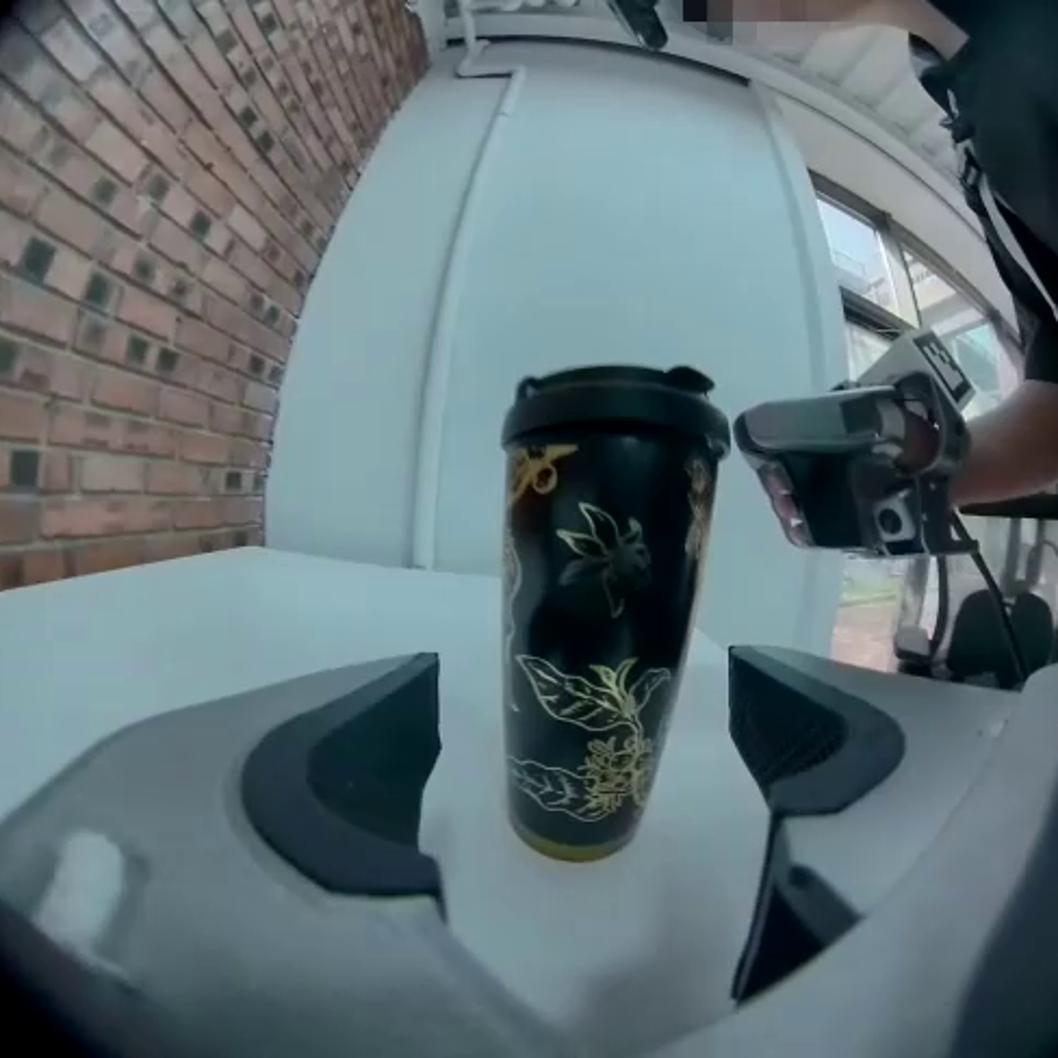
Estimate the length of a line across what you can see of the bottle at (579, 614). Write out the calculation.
Physical size: about 6.3 cm
Opposite edges: (504, 614), (692, 614)
Size in the image = 692 - 504 = 188 px
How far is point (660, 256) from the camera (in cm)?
65.5
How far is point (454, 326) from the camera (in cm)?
60.7
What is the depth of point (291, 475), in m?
0.57
